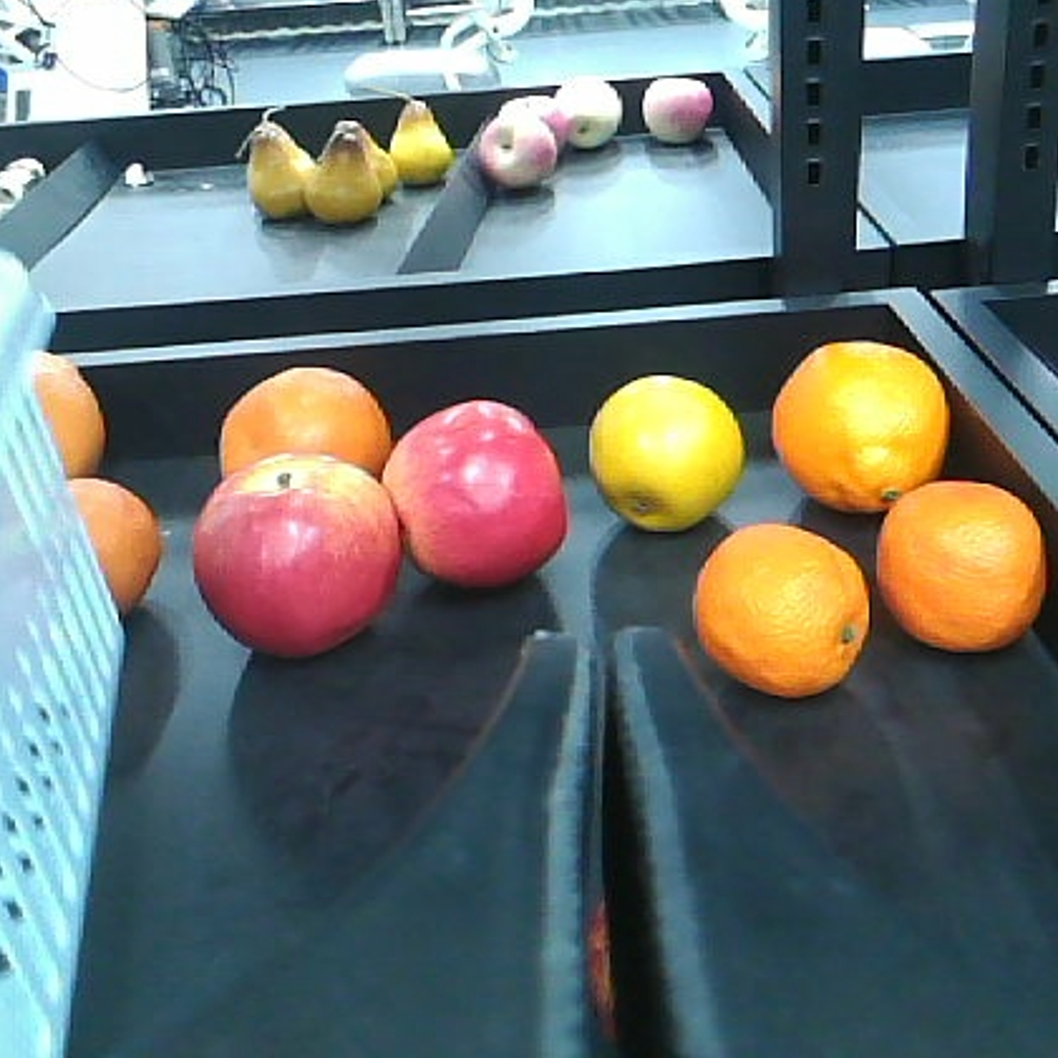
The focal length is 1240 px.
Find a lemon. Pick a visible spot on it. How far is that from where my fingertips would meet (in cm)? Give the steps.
Where the fingertips would meet: pixel (599, 731), depth ≈ 12.0 cm
Lemon: pixel (666, 439), depth ≈ 65.5 cm
Ahead = object depth − fingertip depth = 65.5 − 12.0 = 53.5 cm
Right of the fingertips ≈ 3.6 cm
Down from the fingertips ≈ -2.1 cm
Straight-line distance = √(ahead² + right² + down²) = √(53.5² + 3.6² + (-2.1)²) = 53.7 cm
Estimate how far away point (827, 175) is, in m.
0.799
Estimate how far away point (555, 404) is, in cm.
82.4
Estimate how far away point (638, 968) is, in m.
0.084
